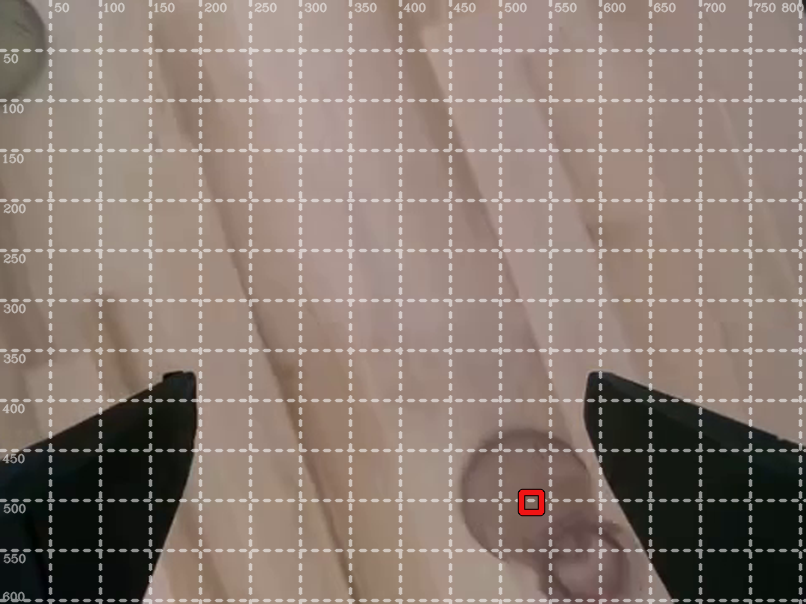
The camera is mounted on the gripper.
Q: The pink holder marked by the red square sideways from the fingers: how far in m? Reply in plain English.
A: For the fingers to line up with the pink holder marked by the red square, the hand should shift 0.087 m to the right.
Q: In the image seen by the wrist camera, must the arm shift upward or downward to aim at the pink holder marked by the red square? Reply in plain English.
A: Pointing the TCP at the pink holder marked by the red square means moving it in the image down.
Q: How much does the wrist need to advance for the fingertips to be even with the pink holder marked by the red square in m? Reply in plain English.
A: Counting only the direction the gripper points, the pink holder marked by the red square is ahead of the jaw tips by 0.140 m.
